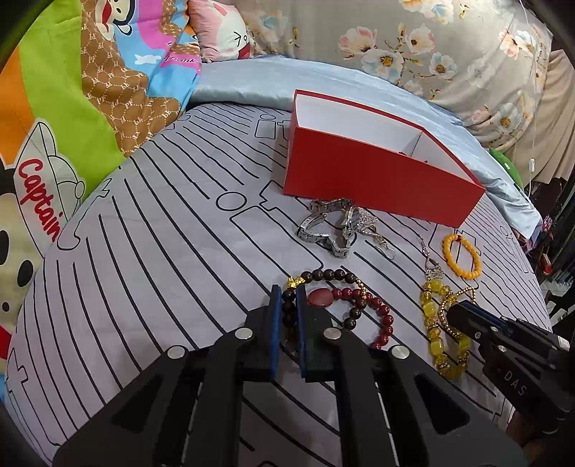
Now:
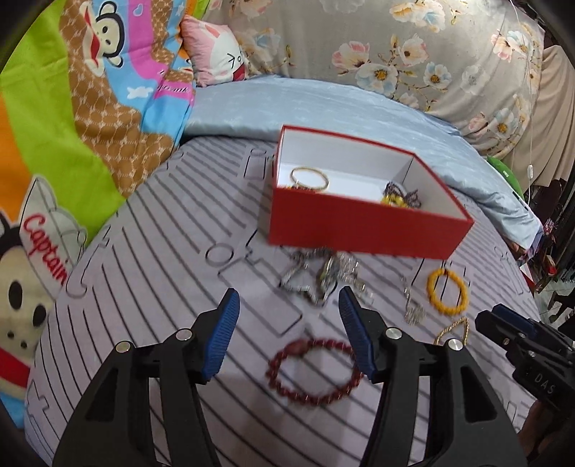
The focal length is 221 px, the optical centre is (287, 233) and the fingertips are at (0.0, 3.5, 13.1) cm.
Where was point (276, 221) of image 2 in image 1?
[293, 167]
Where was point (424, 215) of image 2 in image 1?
[439, 171]
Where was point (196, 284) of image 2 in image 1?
[205, 229]
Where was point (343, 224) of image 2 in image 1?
[362, 175]
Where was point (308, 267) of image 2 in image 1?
[326, 217]
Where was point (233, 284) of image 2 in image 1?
[246, 231]
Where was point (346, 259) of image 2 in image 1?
[364, 213]
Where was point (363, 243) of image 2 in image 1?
[379, 201]
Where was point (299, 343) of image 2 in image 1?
[322, 293]
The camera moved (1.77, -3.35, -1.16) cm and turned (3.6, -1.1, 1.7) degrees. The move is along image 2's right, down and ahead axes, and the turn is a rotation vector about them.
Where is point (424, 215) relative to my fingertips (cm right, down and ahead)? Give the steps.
Match in image 1: (439, 171)
Lens distortion: too large to triangulate
Depth by eye ≈ 17.9 cm
Right of the camera ≈ 12.9 cm
Down from the camera ≈ -1.7 cm
Offset = (right, down, depth) − fingertips = (12.9, -1.7, 17.9) − (0.0, 3.5, 13.1) = (12.9, -5.2, 4.8) cm
Between the fingers? no
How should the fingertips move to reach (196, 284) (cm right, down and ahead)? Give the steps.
Match in image 1: (205, 229)
Lens distortion: too large to triangulate
Depth by eye ≈ 17.0 cm
Right of the camera ≈ -7.6 cm
Down from the camera ≈ 4.3 cm
Offset = (right, down, depth) − fingertips = (-7.6, 4.3, 17.0) − (0.0, 3.5, 13.1) = (-7.6, 0.8, 3.9) cm
Between the fingers? no
